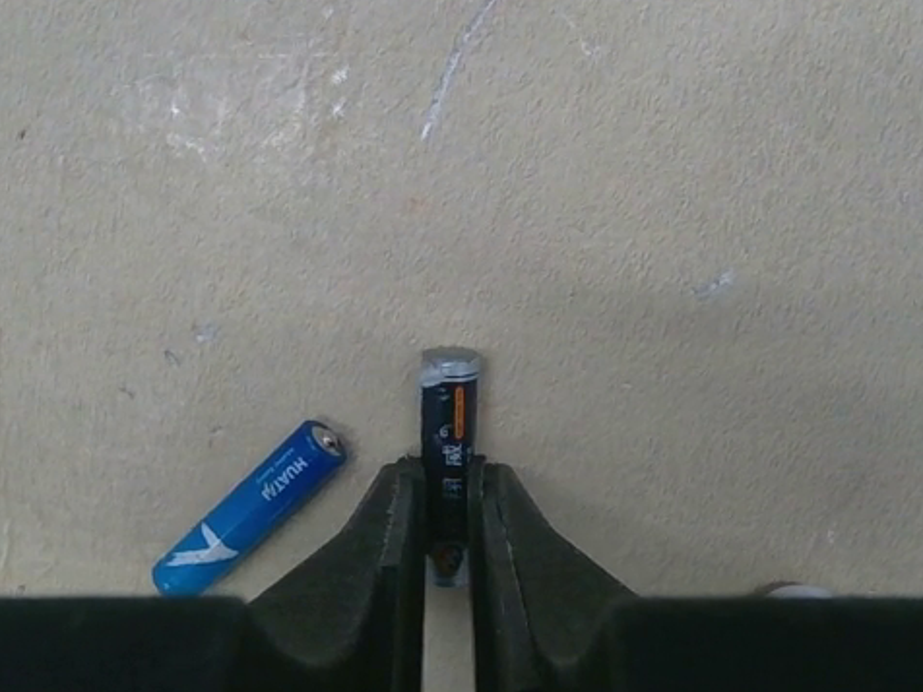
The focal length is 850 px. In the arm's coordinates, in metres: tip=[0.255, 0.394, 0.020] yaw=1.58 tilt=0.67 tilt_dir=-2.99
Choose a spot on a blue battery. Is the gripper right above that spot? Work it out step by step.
Blue battery: pixel (266, 497)
Spot straight below the gripper: (454, 463)
Offset right in the picture ≈ -0.031 m
Offset up in the picture ≈ -0.004 m
Picture right, in the arm's axes = (cos(yaw), sin(yaw)) = (cos(1.58), sin(1.58)) = (-0.009, 1.000)
Picture up, in the arm's axes = (-sin(yaw), cos(yaw)) = (-1.000, -0.009)
Move = offset right × picture right + offset up × picture up = -0.031 × (-0.009, 1.000) + (-0.004) × (-1.000, -0.009) = (0.004, -0.031) m
New position = tip + move = (0.255, 0.394) + (0.004, -0.031) = (0.259, 0.363) m
Length of the move = √(0.004² + (-0.031)²) = 0.031 m
Lined up (within 0.02 m)? 0.031 ≥ 0.02, so no
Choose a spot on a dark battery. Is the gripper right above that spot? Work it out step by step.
Dark battery: pixel (448, 378)
Spot straight below the gripper: (454, 463)
Offset right in the picture ≈ 0.000 m
Offset up in the picture ≈ 0.018 m
Picture right, in the arm's axes = (cos(yaw), sin(yaw)) = (cos(1.58), sin(1.58)) = (-0.009, 1.000)
Picture up, in the arm's axes = (-sin(yaw), cos(yaw)) = (-1.000, -0.009)
Move = offset right × picture right + offset up × picture up = 0.000 × (-0.009, 1.000) + 0.018 × (-1.000, -0.009) = (-0.018, 0.000) m
New position = tip + move = (0.255, 0.394) + (-0.018, 0.000) = (0.237, 0.394) m
Length of the move = √((-0.018)² + 0.000²) = 0.018 m
Lined up (within 0.02 m)? 0.018 < 0.02, so yes
